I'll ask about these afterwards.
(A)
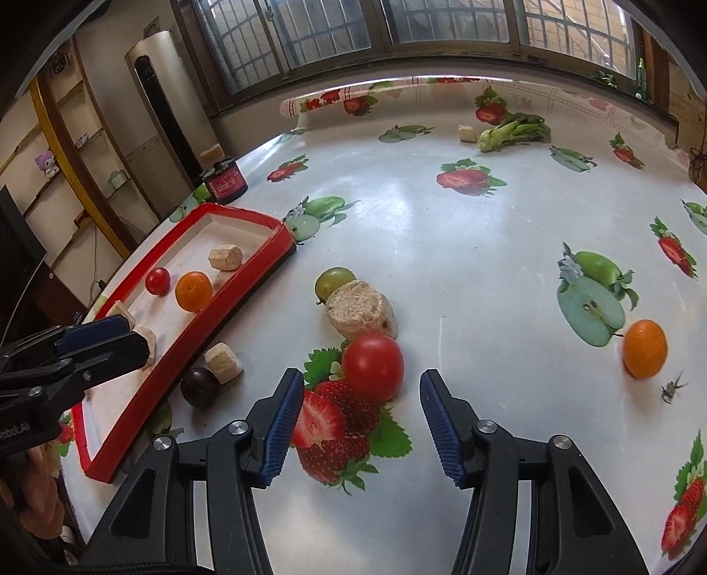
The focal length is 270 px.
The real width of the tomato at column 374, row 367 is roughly 3.1 cm.
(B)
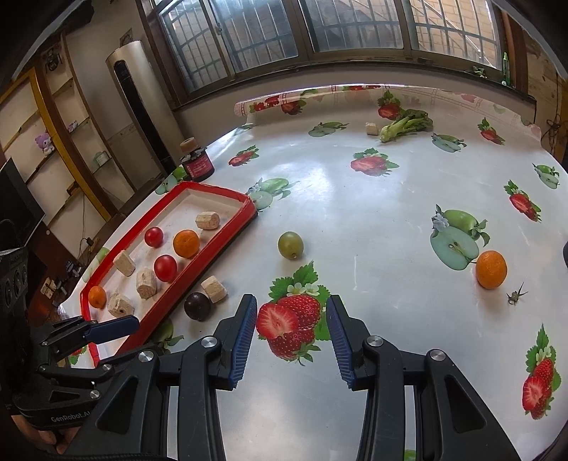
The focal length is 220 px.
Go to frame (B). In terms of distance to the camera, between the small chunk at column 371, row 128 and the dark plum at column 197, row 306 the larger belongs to the small chunk.
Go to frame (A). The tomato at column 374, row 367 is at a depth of 12.5 cm.
